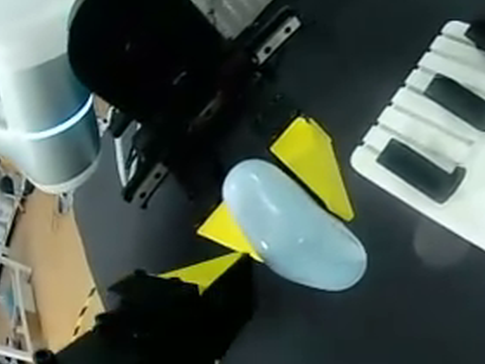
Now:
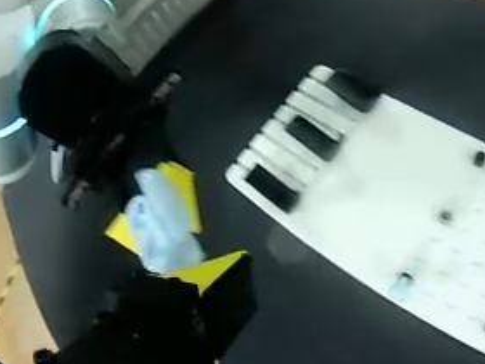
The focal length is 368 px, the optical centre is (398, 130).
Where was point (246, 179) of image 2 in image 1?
[379, 162]
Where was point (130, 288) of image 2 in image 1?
on the gripper
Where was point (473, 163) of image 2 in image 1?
out of view
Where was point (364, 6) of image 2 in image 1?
out of view
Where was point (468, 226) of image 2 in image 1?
out of view
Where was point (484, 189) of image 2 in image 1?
out of view
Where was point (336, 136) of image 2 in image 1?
out of view
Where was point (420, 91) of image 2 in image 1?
out of view
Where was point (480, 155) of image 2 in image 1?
out of view
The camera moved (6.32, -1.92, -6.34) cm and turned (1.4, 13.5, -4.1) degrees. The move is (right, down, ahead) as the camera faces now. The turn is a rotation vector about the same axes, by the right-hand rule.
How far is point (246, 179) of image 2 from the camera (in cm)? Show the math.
Same point in image 1: (379, 162)
Lens distortion: too large to triangulate
Depth ~ 30.0 cm
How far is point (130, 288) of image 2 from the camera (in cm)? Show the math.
Same point in image 1: it moves with the camera, so can't triangulate
Depth ~ 6.2 cm
